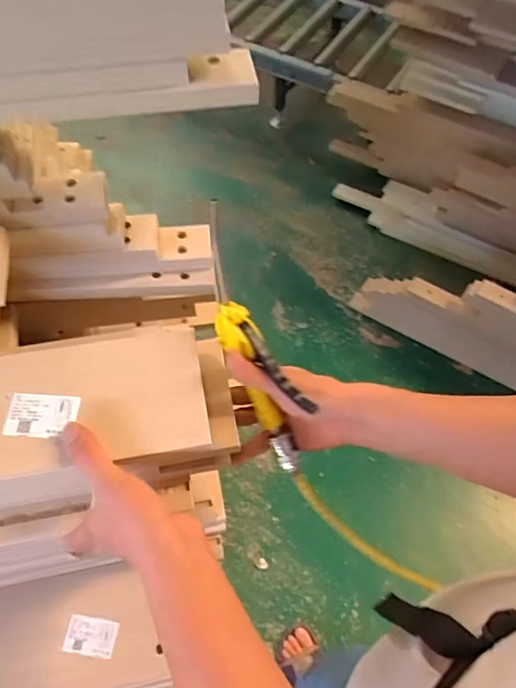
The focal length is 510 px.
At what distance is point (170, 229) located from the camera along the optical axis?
579 mm

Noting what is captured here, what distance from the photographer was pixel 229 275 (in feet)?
6.098

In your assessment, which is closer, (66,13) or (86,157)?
(66,13)

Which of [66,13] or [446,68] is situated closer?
[66,13]

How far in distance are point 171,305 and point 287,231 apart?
1.455m

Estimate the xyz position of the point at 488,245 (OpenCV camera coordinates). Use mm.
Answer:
(843, -360, 1891)

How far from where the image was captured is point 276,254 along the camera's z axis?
198.1 cm

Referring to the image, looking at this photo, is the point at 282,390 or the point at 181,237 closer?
the point at 282,390

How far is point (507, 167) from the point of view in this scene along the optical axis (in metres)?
1.739

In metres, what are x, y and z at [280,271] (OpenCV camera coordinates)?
(0.085, -0.271, 1.941)

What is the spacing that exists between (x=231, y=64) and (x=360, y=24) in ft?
7.650

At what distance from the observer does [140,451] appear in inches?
17.00

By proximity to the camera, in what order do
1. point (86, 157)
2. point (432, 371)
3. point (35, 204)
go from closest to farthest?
point (35, 204)
point (86, 157)
point (432, 371)

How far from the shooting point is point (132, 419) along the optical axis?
44.7 cm

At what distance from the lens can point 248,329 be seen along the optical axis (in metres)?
0.461

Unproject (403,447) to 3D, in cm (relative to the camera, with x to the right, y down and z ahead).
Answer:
(13.1, 9.3, 46.2)

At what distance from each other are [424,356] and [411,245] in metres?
0.488

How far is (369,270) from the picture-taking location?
1.951m

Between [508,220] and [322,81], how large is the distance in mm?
961

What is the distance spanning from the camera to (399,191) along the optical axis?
203.6 centimetres

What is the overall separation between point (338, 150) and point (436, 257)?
61.7 centimetres

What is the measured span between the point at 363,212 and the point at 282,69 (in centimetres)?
65.7

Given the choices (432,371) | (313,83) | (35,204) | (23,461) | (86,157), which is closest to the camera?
(23,461)
